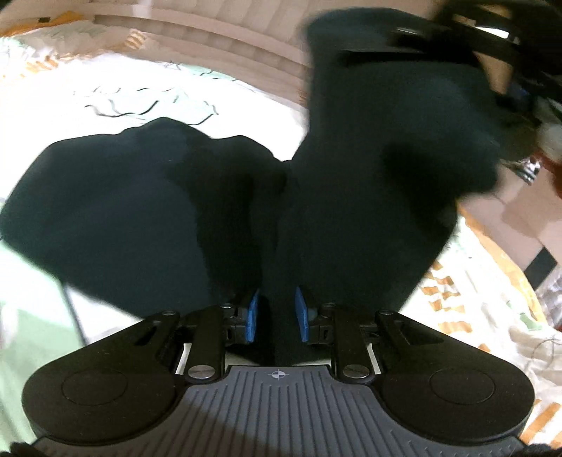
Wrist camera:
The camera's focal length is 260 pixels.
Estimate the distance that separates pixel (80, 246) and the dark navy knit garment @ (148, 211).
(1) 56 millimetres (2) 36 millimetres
1
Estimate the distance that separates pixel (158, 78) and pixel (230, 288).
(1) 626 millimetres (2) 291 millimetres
1
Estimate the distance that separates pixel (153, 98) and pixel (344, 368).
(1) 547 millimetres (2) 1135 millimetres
1
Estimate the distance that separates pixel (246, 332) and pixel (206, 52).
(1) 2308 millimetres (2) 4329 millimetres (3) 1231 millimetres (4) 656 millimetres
3
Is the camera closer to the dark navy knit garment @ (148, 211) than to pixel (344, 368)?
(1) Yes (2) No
2
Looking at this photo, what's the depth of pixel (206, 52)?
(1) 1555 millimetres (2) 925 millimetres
2
